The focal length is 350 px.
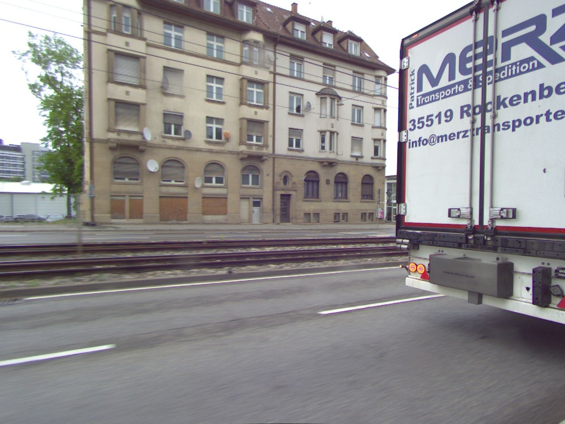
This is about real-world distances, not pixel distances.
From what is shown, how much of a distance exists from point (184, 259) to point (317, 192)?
83.4 ft

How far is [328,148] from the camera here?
3380 centimetres

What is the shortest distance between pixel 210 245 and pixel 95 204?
52.1ft

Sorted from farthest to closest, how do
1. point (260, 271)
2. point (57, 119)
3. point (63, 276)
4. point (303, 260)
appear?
point (57, 119), point (303, 260), point (260, 271), point (63, 276)

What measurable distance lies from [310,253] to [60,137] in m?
38.2

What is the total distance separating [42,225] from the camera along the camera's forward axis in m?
20.6

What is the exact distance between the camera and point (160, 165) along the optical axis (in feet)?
88.0

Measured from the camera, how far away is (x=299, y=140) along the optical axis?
108 feet

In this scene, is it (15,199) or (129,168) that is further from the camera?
(15,199)

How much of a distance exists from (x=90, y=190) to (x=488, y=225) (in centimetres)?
2516

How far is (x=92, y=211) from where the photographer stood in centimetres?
2435

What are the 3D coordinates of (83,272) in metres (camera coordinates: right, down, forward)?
(-4.17, 1.23, 7.35)

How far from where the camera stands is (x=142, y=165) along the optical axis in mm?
25969

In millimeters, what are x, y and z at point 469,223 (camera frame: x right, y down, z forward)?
(1851, 110, 3402)

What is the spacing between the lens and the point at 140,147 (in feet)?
84.7

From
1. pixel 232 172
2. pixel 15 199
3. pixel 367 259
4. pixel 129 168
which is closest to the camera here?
pixel 367 259

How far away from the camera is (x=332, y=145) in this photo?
33.9 meters

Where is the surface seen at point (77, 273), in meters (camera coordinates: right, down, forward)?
(-4.29, 1.23, 7.35)

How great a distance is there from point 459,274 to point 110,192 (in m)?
25.8

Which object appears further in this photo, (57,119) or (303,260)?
(57,119)

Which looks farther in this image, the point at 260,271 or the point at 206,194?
the point at 206,194

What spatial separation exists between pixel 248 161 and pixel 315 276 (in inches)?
919

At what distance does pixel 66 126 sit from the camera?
39093mm
